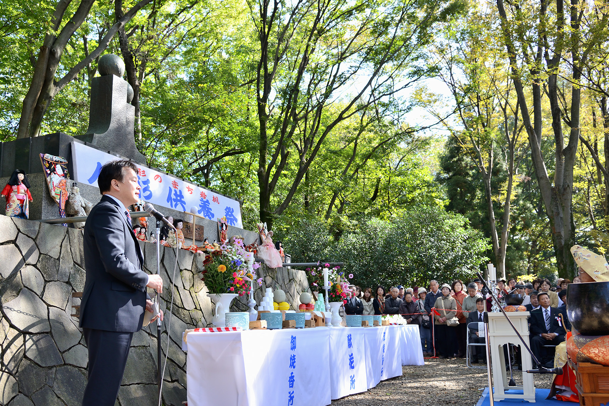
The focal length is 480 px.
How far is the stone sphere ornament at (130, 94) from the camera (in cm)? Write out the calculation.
Edges: (129, 83), (129, 103)
True span parallel to the image plane: about 31.7 cm
Apparent span = 103 - 83 = 20 px
Distance from the camera = focal length * true span / apparent span = 480 * 31.7 / 20 = 760.8 cm
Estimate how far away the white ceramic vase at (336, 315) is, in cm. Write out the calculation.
Edges: (336, 301), (336, 326)
True span parallel to the image plane: about 31.4 cm
Apparent span = 326 - 301 = 25 px
Distance from the camera = focal length * true span / apparent span = 480 * 31.4 / 25 = 602.9 cm
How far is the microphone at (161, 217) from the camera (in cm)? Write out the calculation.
Edges: (144, 205), (174, 227)
True span parallel to the image plane: about 24.8 cm
Apparent span = sqrt((174 - 144)^2 + (227 - 205)^2) = 37 px
Distance from the camera = focal length * true span / apparent span = 480 * 24.8 / 37 = 321.7 cm
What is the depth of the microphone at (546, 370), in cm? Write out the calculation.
Edges: (526, 370), (562, 372)
True span parallel to the image plane: about 24.3 cm
Apparent span = sqrt((562 - 526)^2 + (372 - 370)^2) = 36 px
Distance from the camera = focal length * true span / apparent span = 480 * 24.3 / 36 = 324.0 cm
